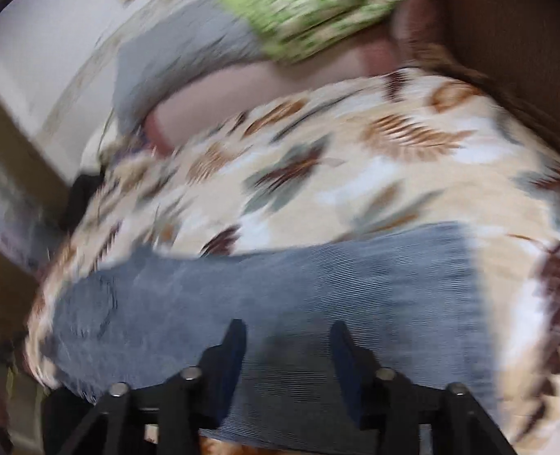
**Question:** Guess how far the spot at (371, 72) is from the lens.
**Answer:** 0.538 meters or so.

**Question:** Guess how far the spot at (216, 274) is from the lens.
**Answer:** 0.250 meters or so.

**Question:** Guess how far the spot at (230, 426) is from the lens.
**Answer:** 0.145 meters or so.

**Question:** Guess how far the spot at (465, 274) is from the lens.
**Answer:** 0.145 meters or so.

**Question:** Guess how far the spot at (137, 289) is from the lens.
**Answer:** 0.290 meters or so.

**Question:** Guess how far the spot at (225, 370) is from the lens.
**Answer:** 0.075 meters or so.

